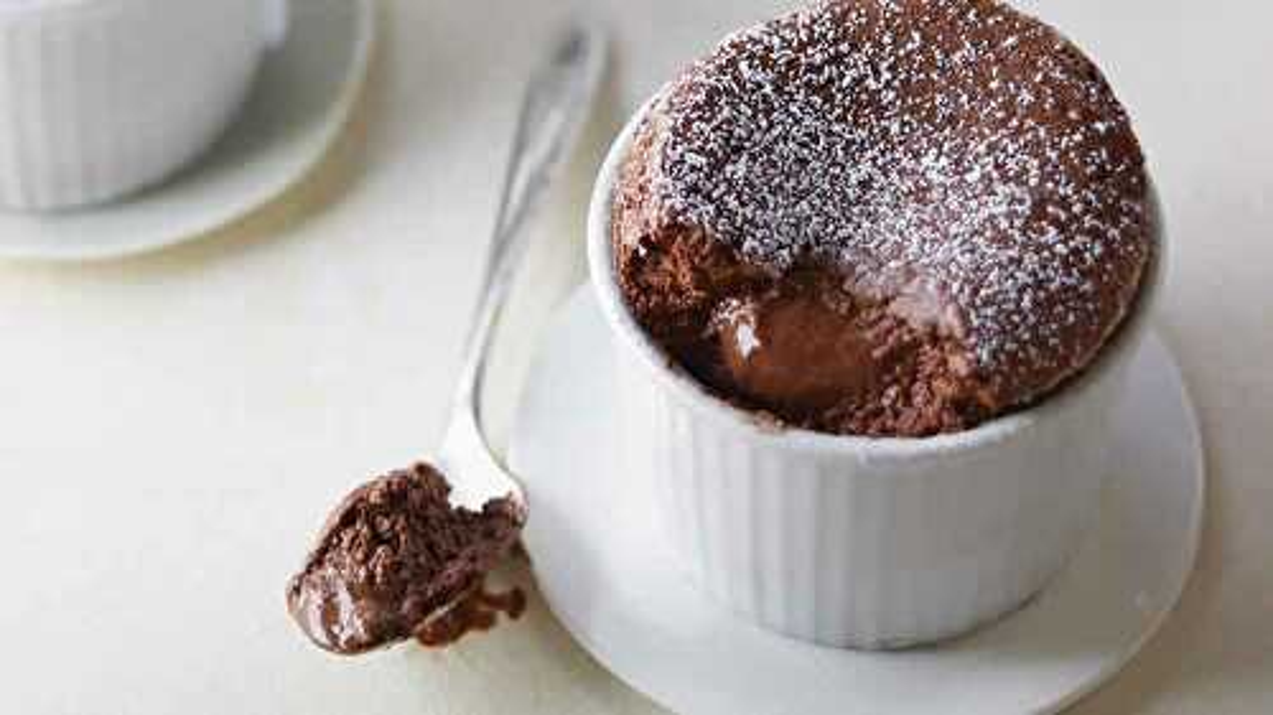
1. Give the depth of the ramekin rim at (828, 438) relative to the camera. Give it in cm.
around 48.9cm
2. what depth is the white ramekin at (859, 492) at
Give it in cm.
around 49.4cm
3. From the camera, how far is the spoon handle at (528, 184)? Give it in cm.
around 59.7cm
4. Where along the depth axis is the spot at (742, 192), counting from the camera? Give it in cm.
around 50.1cm
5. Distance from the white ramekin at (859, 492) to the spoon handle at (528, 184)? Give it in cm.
around 12.8cm
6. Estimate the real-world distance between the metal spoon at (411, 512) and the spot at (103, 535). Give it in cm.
around 6.3cm
